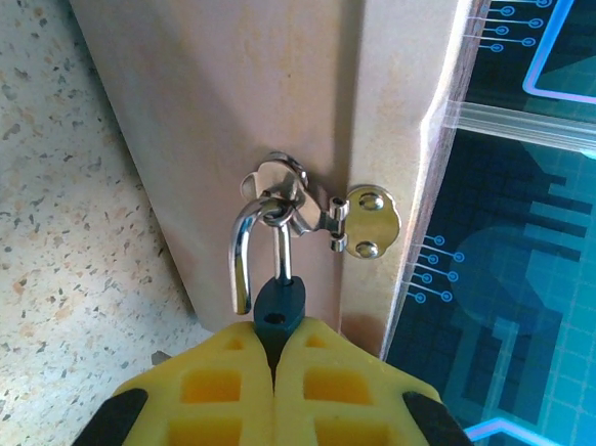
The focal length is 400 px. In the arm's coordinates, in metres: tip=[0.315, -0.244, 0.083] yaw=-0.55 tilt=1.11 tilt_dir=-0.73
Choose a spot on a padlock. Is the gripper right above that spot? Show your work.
Padlock: pixel (280, 305)
Spot straight below the gripper: (66, 250)
Error right in the image ~ 0.003 m
Error up in the image ~ 0.011 m, after correcting for the viewing angle (in raw pixels, the point is below the landing spot)
Image right, in the arm's axes = (cos(yaw), sin(yaw)) = (cos(-0.55), sin(-0.55)) = (0.853, -0.523)
Image up, in the arm's axes = (-sin(yaw), cos(yaw)) = (0.523, 0.853)
Move = error right * image right + error up * image up = 0.003 * (0.853, -0.523) + 0.011 * (0.523, 0.853) = (0.008, 0.008) m
Target = tip + move = (0.315, -0.244) + (0.008, 0.008) = (0.323, -0.236) m
Length of the move = sqrt(0.008**2 + 0.008**2) = 0.011 m
Lined up (within 0.02 m)? 0.011 < 0.02, so yes
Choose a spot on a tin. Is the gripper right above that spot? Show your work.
Tin: pixel (248, 78)
Spot straight below the gripper: (66, 250)
Error right in the image ~ 0.016 m
Error up in the image ~ 0.057 m
Image right, in the arm's axes = (cos(yaw), sin(yaw)) = (cos(-0.55), sin(-0.55)) = (0.853, -0.523)
Image up, in the arm's axes = (-sin(yaw), cos(yaw)) = (0.523, 0.853)
Move = error right * image right + error up * image up = 0.016 * (0.853, -0.523) + 0.057 * (0.523, 0.853) = (0.043, 0.040) m
Target = tip + move = (0.315, -0.244) + (0.043, 0.040) = (0.358, -0.204) m
Length of the move = sqrt(0.043**2 + 0.040**2) = 0.059 m
Lined up (within 0.02 m)? 0.059 >= 0.02, so no
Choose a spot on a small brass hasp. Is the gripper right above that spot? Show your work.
Small brass hasp: pixel (369, 221)
Spot straight below the gripper: (66, 250)
Error right in the image ~ 0.017 m
Error up in the image ~ 0.029 m
Image right, in the arm's axes = (cos(yaw), sin(yaw)) = (cos(-0.55), sin(-0.55)) = (0.853, -0.523)
Image up, in the arm's axes = (-sin(yaw), cos(yaw)) = (0.523, 0.853)
Move = error right * image right + error up * image up = 0.017 * (0.853, -0.523) + 0.029 * (0.523, 0.853) = (0.030, 0.016) m
Target = tip + move = (0.315, -0.244) + (0.030, 0.016) = (0.345, -0.228) m
Length of the move = sqrt(0.030**2 + 0.016**2) = 0.034 m
Lined up (within 0.02 m)? 0.034 >= 0.02, so no
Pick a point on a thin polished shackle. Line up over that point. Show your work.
Thin polished shackle: pixel (242, 252)
Spot straight below the gripper: (66, 250)
Error right in the image ~ 0.005 m
Error up in the image ~ 0.020 m
Image right, in the arm's axes = (cos(yaw), sin(yaw)) = (cos(-0.55), sin(-0.55)) = (0.853, -0.523)
Image up, in the arm's axes = (-sin(yaw), cos(yaw)) = (0.523, 0.853)
Move = error right * image right + error up * image up = 0.005 * (0.853, -0.523) + 0.020 * (0.523, 0.853) = (0.015, 0.014) m
Target = tip + move = (0.315, -0.244) + (0.015, 0.014) = (0.330, -0.230) m
Length of the move = sqrt(0.015**2 + 0.014**2) = 0.021 m
Lined up to begin with (within 0.02 m)? 0.021 >= 0.02, so no
